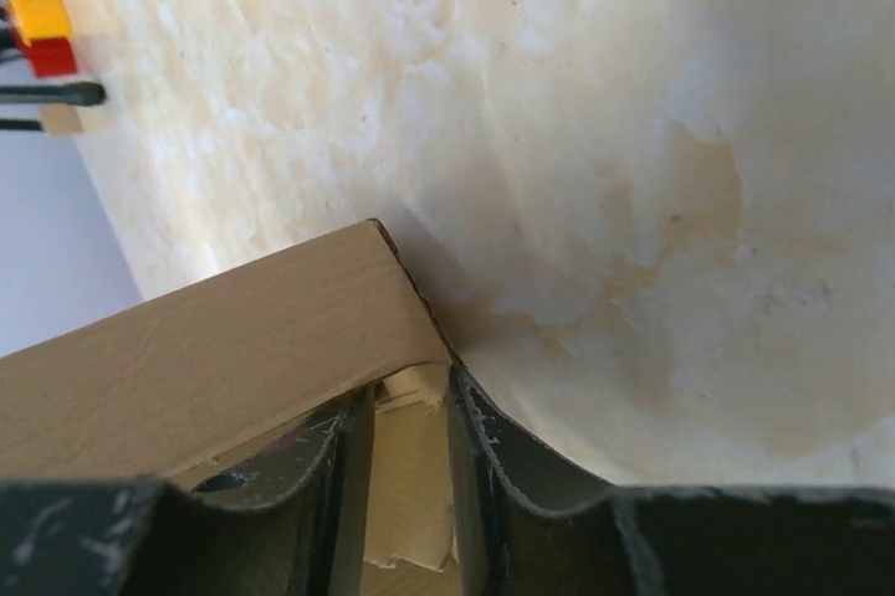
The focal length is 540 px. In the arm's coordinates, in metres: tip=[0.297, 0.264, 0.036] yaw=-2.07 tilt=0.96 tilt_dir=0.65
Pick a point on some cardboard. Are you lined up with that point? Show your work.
Cardboard: at (156, 394)
Where the gripper would land if lowered vertically: (467, 349)
Offset right in the image ≈ -0.017 m
Offset up in the image ≈ 0.012 m, ignoring height (the point only appears below the landing spot because of the viewpoint)
Image right, in the arm's axes = (cos(yaw), sin(yaw)) = (cos(-2.07), sin(-2.07)) = (-0.479, -0.878)
Image up, in the arm's axes = (-sin(yaw), cos(yaw)) = (0.878, -0.479)
Move = offset right × image right + offset up × image up = -0.017 × (-0.479, -0.878) + 0.012 × (0.878, -0.479) = (0.019, 0.009) m
Target = tip + move = (0.297, 0.264) + (0.019, 0.009) = (0.316, 0.273) m
Distance to move = √(0.019² + 0.009²) = 0.021 m
Lined up (within 0.02 m)? 0.021 ≥ 0.02, so no
